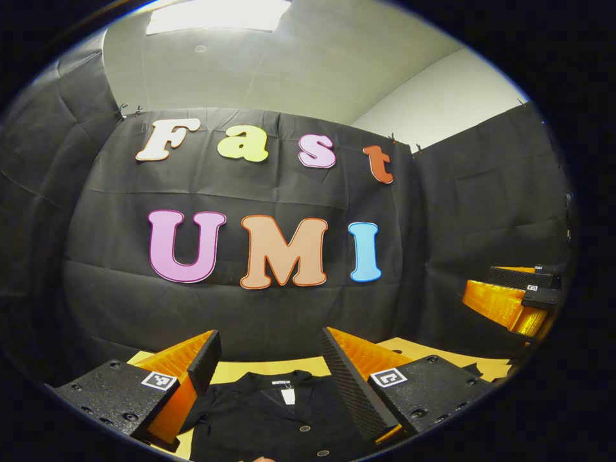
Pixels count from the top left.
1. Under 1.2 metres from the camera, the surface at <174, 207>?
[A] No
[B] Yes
[B]
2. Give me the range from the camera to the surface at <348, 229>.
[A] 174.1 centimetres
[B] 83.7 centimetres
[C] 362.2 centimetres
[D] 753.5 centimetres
[B]
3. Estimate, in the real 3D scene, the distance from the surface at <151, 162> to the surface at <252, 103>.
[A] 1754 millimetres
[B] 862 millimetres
[A]
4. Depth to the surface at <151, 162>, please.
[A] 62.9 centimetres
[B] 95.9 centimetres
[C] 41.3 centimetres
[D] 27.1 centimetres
[A]
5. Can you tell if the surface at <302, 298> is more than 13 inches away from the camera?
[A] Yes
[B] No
[A]
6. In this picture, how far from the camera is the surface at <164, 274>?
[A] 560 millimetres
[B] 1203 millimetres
[A]
